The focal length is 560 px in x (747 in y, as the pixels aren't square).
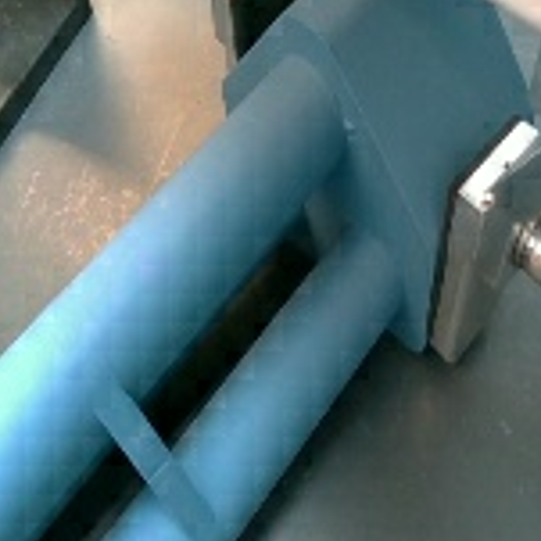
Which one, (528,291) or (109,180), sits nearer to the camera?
(528,291)

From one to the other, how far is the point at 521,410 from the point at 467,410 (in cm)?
1.3

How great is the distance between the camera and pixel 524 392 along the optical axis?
12.6 centimetres

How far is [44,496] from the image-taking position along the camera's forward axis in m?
0.10

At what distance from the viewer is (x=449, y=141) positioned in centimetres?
12.4

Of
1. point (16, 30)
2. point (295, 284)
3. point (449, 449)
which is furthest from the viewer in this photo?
point (16, 30)

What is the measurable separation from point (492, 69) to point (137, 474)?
0.11 m

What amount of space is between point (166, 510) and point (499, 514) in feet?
0.23

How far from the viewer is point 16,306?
15.7cm

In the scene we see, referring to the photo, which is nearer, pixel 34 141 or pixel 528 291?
pixel 528 291

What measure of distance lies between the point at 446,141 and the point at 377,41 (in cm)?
2.2

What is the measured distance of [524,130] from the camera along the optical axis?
0.353 ft

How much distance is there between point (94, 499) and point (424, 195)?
0.294 ft

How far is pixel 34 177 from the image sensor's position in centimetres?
18.0

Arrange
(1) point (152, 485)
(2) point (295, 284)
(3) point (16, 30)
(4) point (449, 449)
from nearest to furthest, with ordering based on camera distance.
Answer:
(1) point (152, 485)
(4) point (449, 449)
(2) point (295, 284)
(3) point (16, 30)

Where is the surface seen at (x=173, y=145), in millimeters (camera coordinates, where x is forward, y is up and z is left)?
(179, 29, 29)

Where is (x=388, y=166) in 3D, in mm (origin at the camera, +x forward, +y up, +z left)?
(119, 17, -25)

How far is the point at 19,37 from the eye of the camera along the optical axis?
0.666ft

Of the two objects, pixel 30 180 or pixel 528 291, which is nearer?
pixel 528 291

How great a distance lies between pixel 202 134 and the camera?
0.592ft

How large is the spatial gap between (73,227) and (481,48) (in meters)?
0.12

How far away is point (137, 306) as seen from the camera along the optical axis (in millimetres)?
105

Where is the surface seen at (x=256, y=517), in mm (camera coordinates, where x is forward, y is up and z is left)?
(120, -41, 3)
